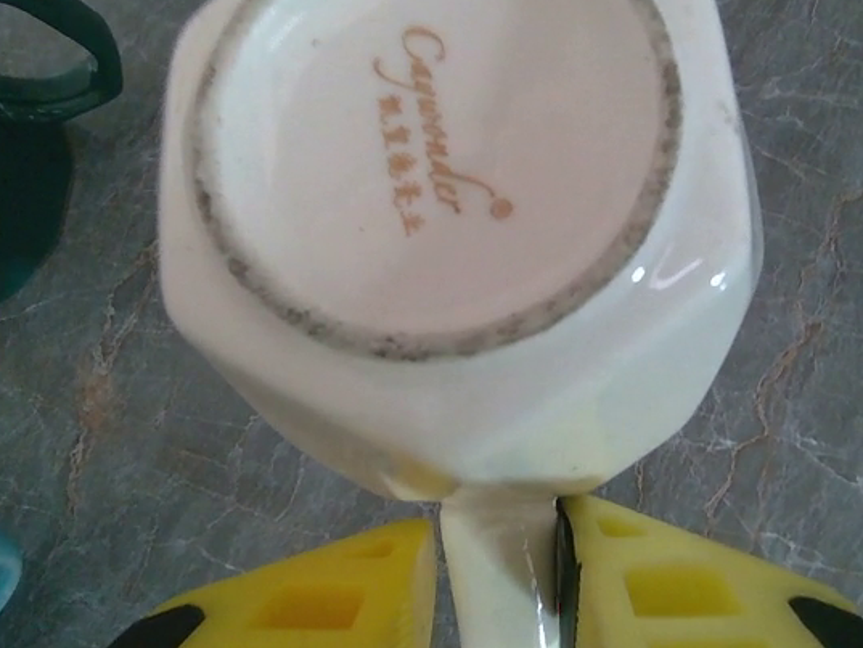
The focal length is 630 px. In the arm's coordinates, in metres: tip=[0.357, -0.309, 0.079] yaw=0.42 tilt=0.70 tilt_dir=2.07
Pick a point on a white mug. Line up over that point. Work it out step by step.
White mug: pixel (463, 225)
Where the gripper would land: (493, 529)
Gap right in the image ~ 0.002 m
Gap up in the image ~ 0.031 m
Image right, in the arm's axes = (cos(yaw), sin(yaw)) = (cos(0.42), sin(0.42)) = (0.913, 0.408)
Image up, in the arm's axes = (-sin(yaw), cos(yaw)) = (-0.408, 0.913)
Move = gap right * image right + gap up * image up = 0.002 * (0.913, 0.408) + 0.031 * (-0.408, 0.913) = (-0.011, 0.029) m
Goal = tip + move = (0.357, -0.309) + (-0.011, 0.029) = (0.346, -0.280) m
Distance to move = sqrt((-0.011)**2 + 0.029**2) = 0.031 m
Lined up before moving (within 0.02 m)? 0.031 >= 0.02, so no
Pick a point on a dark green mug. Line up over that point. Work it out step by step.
Dark green mug: pixel (23, 110)
Where the gripper would land: (493, 529)
Gap right in the image ~ -0.130 m
Gap up in the image ~ 0.104 m
Image right, in the arm's axes = (cos(yaw), sin(yaw)) = (cos(0.42), sin(0.42)) = (0.913, 0.408)
Image up, in the arm's axes = (-sin(yaw), cos(yaw)) = (-0.408, 0.913)
Move = gap right * image right + gap up * image up = -0.130 * (0.913, 0.408) + 0.104 * (-0.408, 0.913) = (-0.161, 0.042) m
Goal = tip + move = (0.357, -0.309) + (-0.161, 0.042) = (0.196, -0.267) m
Distance to move = sqrt((-0.161)**2 + 0.042**2) = 0.166 m
Lined up before moving (within 0.02 m)? 0.166 >= 0.02, so no
